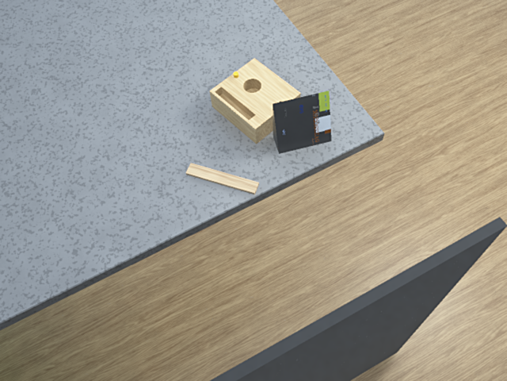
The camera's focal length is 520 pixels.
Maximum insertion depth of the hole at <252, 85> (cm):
3
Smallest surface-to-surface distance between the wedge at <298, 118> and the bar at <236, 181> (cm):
9
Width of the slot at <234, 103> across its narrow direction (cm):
2
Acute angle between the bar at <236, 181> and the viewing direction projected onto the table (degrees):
66
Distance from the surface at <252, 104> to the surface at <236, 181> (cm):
18
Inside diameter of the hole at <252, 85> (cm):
4
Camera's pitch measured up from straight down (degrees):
30
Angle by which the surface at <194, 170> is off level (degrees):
1
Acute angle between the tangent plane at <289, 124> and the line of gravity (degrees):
23
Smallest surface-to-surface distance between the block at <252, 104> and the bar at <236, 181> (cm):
9
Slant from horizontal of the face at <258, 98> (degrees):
0
